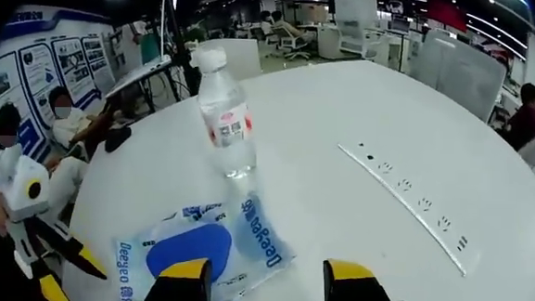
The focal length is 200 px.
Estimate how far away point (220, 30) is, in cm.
408.6
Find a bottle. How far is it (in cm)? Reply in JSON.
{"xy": [221, 98], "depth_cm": 20.5}
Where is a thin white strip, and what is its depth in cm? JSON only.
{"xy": [369, 170], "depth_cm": 26.8}
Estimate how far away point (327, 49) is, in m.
3.180
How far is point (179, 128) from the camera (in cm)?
44.1
